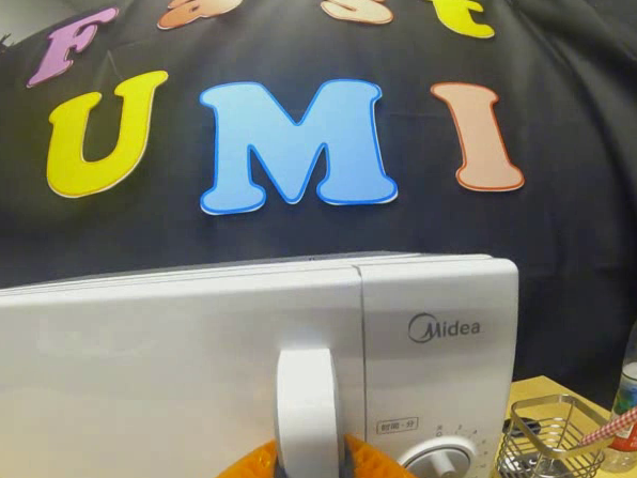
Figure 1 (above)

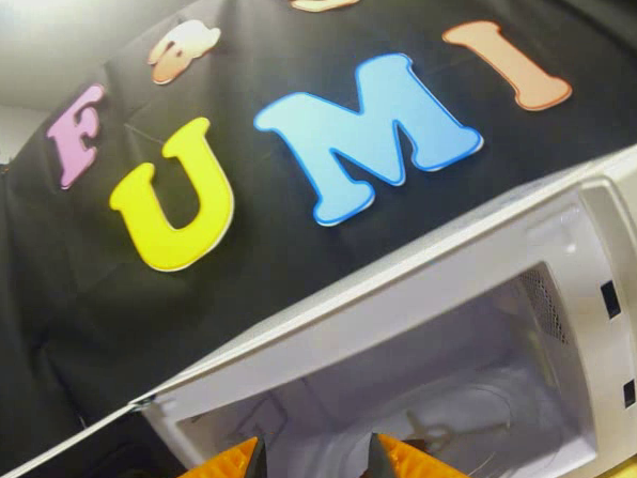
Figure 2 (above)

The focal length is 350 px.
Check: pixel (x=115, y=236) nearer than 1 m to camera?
Yes.
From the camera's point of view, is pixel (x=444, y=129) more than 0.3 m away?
Yes.
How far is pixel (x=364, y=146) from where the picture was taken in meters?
0.593 m.
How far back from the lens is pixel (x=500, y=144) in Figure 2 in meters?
0.535 m.
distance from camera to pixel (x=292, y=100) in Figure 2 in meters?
0.642 m.
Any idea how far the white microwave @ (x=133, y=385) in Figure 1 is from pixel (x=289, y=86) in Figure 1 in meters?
0.651 m.
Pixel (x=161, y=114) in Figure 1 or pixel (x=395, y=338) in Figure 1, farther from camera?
Pixel (x=161, y=114) in Figure 1.
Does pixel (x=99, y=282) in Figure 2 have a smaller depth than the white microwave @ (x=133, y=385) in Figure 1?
No.
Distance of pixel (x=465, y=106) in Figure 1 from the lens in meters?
0.634 m.
